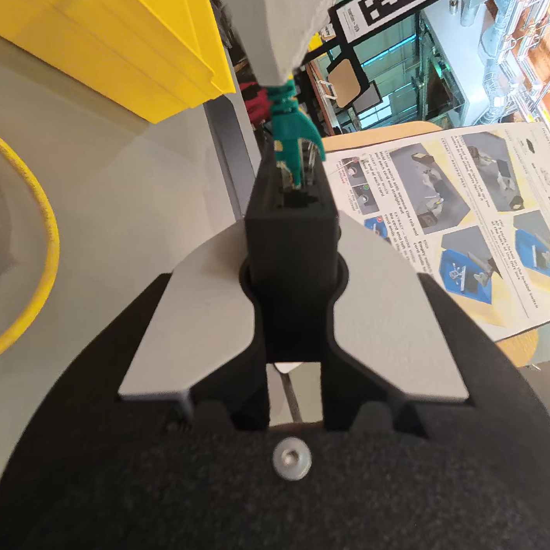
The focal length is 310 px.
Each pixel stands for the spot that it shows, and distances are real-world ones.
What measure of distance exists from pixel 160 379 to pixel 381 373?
0.05 meters

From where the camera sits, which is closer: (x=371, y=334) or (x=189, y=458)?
(x=189, y=458)

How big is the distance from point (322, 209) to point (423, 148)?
412 millimetres

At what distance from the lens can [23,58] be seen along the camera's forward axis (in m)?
0.23

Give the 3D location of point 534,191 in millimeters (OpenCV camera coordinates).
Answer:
(382, -124, 424)

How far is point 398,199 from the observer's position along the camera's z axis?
1.270 feet

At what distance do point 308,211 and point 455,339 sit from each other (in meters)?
0.05

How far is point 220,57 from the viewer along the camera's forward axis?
316mm

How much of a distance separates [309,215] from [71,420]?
63mm

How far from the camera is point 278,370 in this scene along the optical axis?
42.2cm

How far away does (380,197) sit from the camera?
0.39 metres

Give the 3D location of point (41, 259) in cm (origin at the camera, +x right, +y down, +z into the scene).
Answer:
(-14.7, -1.1, 20.9)

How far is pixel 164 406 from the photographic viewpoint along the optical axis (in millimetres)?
65

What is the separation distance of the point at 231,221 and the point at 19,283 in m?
0.27

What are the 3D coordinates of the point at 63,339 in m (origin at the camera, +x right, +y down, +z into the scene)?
(-0.129, 0.038, 0.209)

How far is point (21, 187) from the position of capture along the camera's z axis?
211mm

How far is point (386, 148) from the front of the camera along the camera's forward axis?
40.2cm

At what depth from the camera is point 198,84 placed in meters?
0.29
